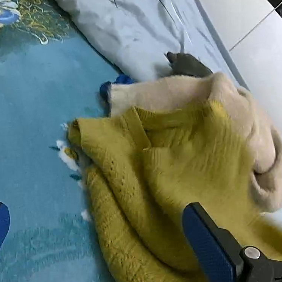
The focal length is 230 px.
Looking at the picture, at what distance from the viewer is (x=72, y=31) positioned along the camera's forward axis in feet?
1.718

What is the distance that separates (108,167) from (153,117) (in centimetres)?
11.0

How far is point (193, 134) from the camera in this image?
1.131 ft

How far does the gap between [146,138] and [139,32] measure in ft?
1.266

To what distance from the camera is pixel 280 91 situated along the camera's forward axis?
4.573ft

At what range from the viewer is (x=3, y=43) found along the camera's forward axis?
1.187 feet

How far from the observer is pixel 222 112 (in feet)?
1.173

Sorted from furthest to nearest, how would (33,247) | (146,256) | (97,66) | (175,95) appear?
(97,66) → (175,95) → (146,256) → (33,247)

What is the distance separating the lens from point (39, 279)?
0.722ft

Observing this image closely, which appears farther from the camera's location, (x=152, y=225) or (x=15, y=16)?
(x=15, y=16)

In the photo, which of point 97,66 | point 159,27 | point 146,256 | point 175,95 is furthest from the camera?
point 159,27

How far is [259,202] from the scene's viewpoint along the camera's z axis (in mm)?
435

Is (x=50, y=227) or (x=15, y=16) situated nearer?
(x=50, y=227)

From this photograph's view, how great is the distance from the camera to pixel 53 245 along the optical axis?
25.6cm

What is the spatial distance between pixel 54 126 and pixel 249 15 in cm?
148.0

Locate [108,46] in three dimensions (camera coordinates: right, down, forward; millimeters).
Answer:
(-72, -230, 528)

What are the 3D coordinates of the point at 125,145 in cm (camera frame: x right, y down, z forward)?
(-2.4, 0.6, 35.6)

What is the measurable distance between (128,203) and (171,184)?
63 millimetres

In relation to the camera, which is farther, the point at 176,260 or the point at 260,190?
the point at 260,190

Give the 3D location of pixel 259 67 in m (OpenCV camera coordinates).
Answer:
(0.829, -0.482, 1.382)

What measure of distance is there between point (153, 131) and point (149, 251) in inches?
7.14

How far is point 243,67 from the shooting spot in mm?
1425

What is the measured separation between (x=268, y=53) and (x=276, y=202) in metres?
1.265
